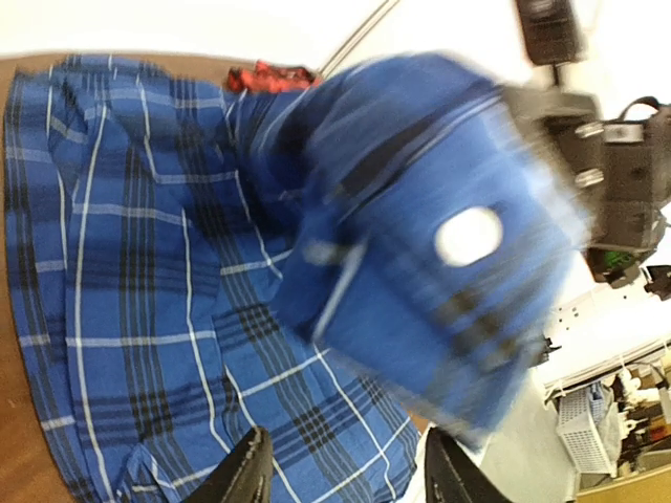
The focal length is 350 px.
How do I get my jaws over to the white button at (472, 235)? Need all three directions. (in millimeters)
Roughly 31 mm right, 58 mm up and 18 mm forward.
